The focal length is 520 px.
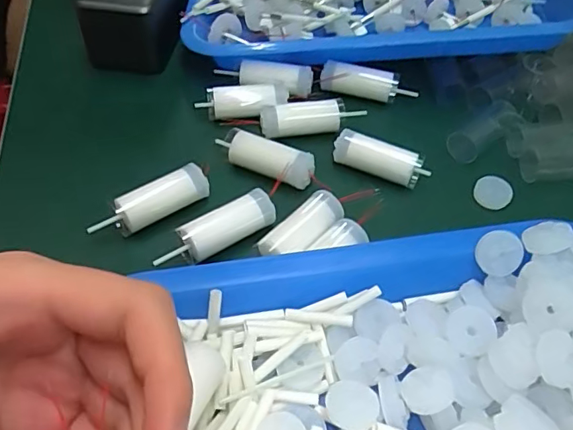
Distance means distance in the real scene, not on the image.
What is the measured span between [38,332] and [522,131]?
296mm

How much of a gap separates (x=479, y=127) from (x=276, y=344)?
193 mm

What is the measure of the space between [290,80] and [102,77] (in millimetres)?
142

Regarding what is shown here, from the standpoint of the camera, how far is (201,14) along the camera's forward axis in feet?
1.240

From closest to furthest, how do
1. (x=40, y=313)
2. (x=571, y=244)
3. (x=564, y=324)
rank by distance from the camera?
1. (x=40, y=313)
2. (x=564, y=324)
3. (x=571, y=244)

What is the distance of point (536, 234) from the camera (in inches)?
9.48

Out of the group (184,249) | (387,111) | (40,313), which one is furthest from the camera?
(387,111)

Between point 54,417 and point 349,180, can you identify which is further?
point 349,180

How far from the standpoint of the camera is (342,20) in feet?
1.212

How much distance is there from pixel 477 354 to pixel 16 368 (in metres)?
0.175

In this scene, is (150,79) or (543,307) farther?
(150,79)

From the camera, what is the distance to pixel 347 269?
23.8 centimetres

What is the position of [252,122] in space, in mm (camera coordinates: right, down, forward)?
(-22, -60, 335)

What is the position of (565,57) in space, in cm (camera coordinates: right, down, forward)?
(19.7, -11.1, 36.2)

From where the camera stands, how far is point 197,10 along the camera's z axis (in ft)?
1.244

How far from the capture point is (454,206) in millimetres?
311

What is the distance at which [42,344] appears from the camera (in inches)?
5.85

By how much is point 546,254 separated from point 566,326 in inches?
1.49

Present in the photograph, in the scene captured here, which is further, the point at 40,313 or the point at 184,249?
the point at 184,249

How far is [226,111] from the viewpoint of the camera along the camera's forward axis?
0.338 m

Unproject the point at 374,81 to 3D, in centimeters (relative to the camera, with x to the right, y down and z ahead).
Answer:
(6.0, -9.0, 35.0)

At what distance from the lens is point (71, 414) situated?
0.161 m
